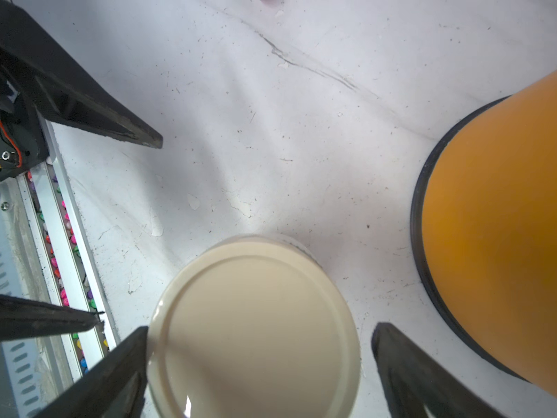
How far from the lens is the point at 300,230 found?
230 mm

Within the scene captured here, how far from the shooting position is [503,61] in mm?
230

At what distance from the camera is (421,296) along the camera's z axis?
220 mm

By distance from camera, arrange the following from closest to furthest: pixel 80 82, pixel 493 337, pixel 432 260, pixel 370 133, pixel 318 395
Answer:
pixel 318 395, pixel 80 82, pixel 493 337, pixel 432 260, pixel 370 133

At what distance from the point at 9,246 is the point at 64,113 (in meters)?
0.233

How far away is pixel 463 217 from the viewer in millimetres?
176

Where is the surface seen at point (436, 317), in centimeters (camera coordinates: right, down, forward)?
(13.8, 8.9, 21.9)

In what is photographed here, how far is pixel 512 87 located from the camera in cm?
22.8

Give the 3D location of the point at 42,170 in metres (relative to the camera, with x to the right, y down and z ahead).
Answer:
(-0.278, -0.042, 0.254)

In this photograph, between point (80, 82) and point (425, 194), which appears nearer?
point (80, 82)

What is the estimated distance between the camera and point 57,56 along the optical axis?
0.335ft

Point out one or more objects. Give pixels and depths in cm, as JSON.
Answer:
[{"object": "flat beige lid", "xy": [253, 326], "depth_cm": 8.8}]

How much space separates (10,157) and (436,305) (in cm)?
46.2

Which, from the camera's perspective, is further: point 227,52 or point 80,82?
point 227,52

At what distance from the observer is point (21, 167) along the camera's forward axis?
0.246m

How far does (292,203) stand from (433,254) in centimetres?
12.3

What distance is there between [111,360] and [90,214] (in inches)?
9.30

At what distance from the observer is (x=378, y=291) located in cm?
22.2
